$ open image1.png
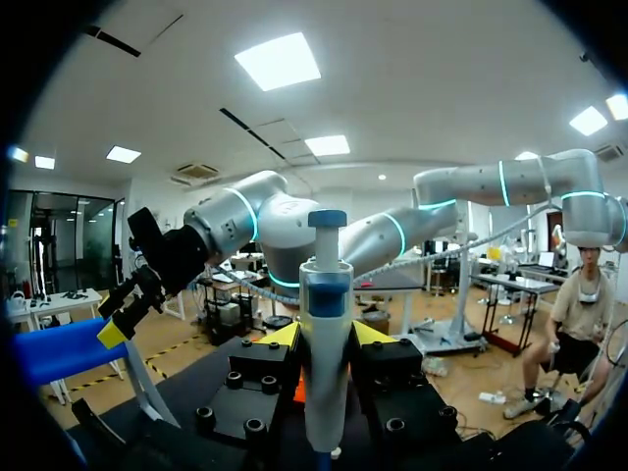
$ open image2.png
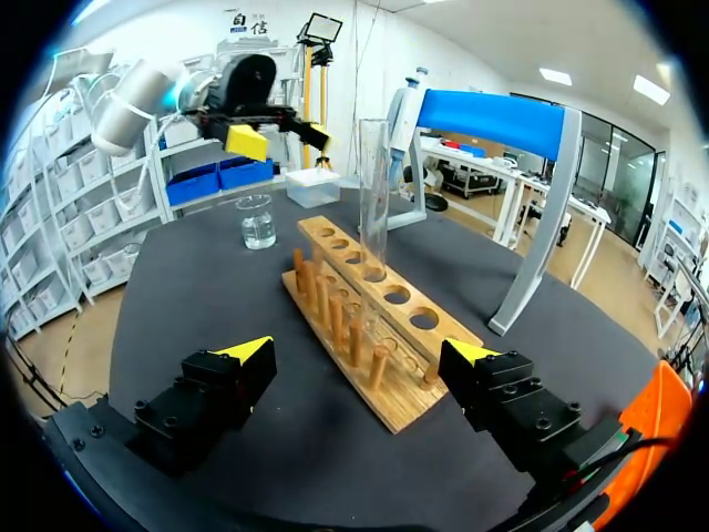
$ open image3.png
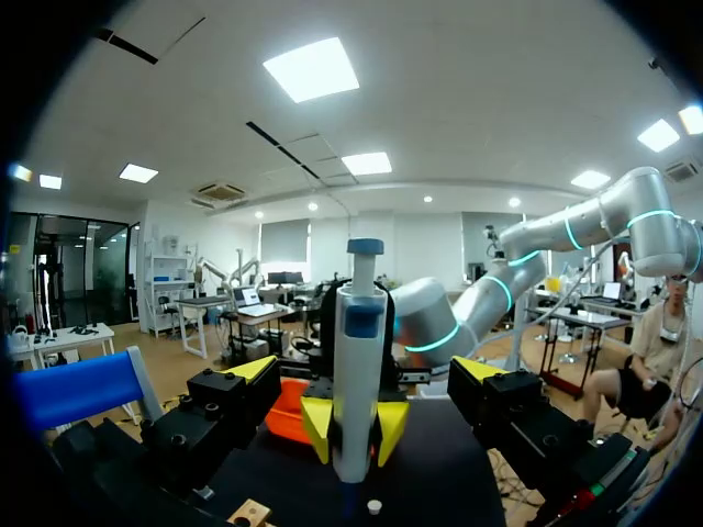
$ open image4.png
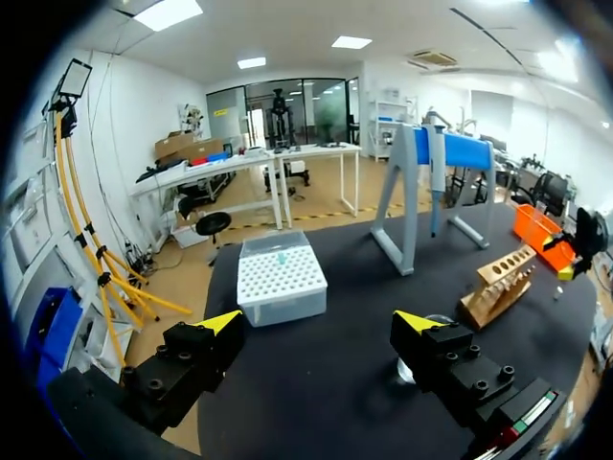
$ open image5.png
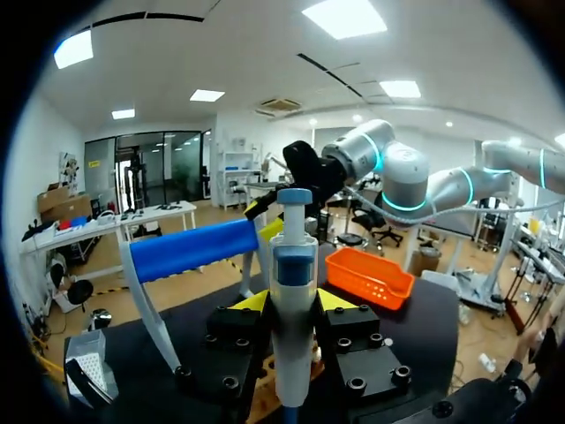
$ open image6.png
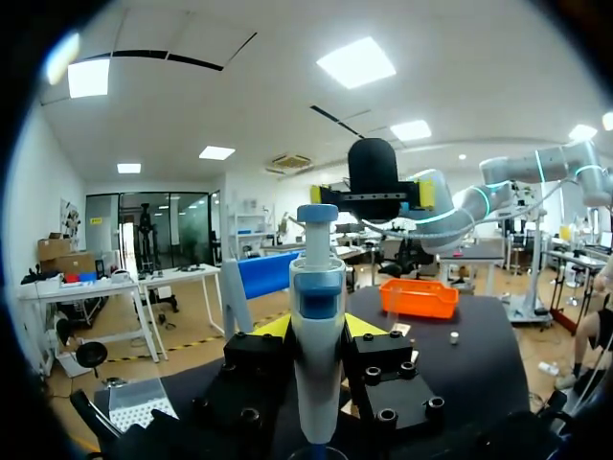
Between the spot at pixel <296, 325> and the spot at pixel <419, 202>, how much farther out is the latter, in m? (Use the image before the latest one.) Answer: 0.20
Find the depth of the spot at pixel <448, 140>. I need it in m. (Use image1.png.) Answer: 2.42
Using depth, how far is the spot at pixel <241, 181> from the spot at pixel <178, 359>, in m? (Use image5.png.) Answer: 4.91
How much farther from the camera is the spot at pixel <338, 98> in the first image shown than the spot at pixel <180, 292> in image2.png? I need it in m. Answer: 1.51
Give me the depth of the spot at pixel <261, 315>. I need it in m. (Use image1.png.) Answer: 2.98
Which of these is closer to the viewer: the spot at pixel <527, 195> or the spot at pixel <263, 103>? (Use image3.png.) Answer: spot at pixel <263, 103>
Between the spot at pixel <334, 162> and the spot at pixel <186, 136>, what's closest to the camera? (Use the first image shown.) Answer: spot at pixel <186, 136>
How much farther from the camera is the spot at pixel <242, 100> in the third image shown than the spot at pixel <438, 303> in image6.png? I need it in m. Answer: 0.84
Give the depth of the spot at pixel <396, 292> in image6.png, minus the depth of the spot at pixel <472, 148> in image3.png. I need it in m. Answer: -1.79
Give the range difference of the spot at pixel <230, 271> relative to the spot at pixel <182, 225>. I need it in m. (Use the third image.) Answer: 1.39
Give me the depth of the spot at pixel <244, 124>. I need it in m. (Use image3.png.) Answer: 1.77
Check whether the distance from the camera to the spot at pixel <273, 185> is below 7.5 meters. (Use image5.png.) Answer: Yes
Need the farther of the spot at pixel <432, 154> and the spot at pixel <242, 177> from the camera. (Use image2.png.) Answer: spot at pixel <432, 154>
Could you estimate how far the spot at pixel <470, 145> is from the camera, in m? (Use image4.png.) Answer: 0.31
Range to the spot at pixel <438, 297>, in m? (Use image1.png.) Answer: 3.70
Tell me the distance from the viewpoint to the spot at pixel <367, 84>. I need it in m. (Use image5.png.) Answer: 2.27
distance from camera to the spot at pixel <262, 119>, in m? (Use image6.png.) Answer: 2.44
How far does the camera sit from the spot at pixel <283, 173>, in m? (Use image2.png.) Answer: 1.74
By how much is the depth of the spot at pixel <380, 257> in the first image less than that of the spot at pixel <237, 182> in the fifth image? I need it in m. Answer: 4.26
